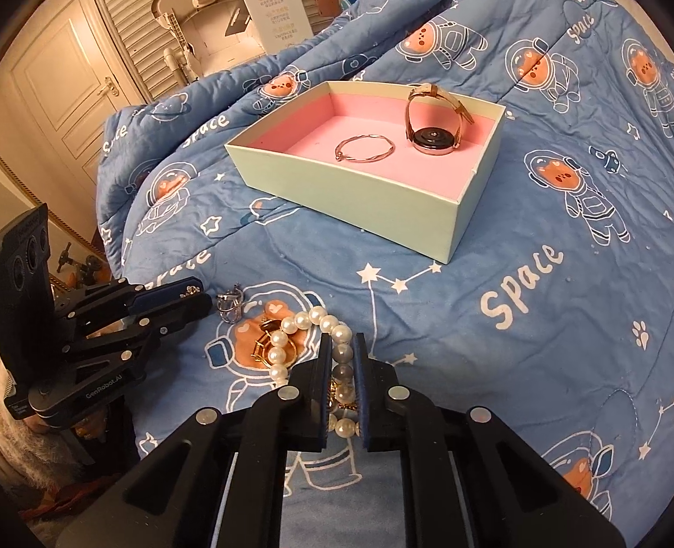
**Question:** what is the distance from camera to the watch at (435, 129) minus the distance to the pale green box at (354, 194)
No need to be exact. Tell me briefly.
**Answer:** The watch at (435, 129) is farther by 6 centimetres.

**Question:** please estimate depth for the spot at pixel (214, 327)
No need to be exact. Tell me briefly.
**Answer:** Approximately 16 centimetres.

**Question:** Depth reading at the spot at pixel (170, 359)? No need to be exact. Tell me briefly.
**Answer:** I'd say 15 centimetres.

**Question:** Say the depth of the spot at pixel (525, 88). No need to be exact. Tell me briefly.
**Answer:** Somewhere near 20 centimetres.

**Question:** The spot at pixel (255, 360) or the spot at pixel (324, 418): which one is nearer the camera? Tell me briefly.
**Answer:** The spot at pixel (324, 418) is nearer.

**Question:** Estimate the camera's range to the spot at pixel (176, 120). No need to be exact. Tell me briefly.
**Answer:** 27 centimetres from the camera.

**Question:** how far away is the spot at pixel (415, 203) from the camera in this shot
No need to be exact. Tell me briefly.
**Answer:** Roughly 13 centimetres.

